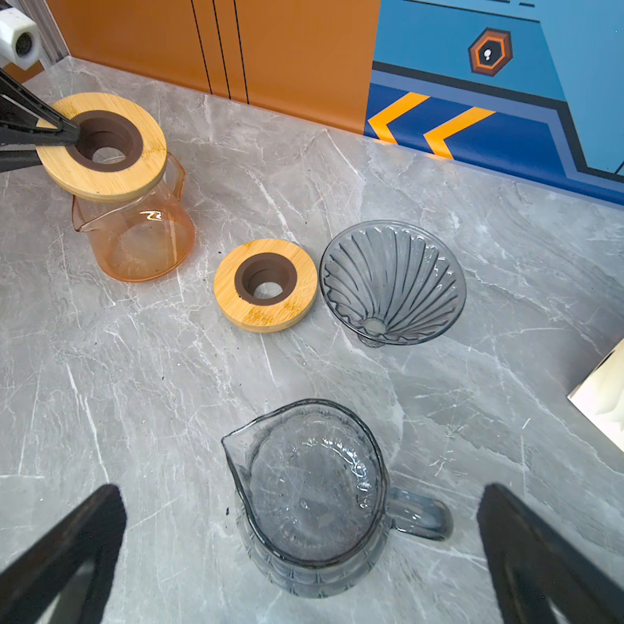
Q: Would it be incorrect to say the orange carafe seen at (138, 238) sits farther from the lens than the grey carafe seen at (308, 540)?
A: no
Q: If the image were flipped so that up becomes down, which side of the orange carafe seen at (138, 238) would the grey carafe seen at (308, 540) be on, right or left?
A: right
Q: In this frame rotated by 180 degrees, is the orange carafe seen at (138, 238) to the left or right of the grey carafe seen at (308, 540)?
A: right
